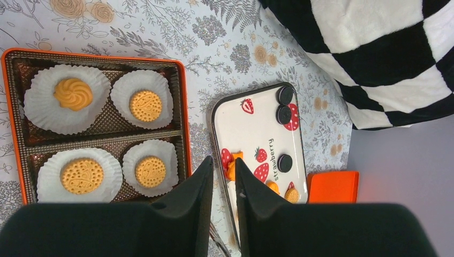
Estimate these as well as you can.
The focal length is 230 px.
Which horizontal side of the white strawberry tray at column 249, row 132 does the robot's hand occupy in the photo? Format: JSON

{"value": "left"}

In the image, is the round golden cookie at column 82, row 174 down or up with respect to the white strawberry tray at column 249, row 132? Format: JSON

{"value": "down"}

Getting the round golden cookie to the white strawberry tray at column 249, row 132 means moving it which way on screen, right or left? Format: JSON

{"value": "right"}

The white strawberry tray at column 249, row 132 is staying where it is; to get the round golden cookie there, must it go farther from the camera or closer to it? Format: JSON

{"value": "farther"}

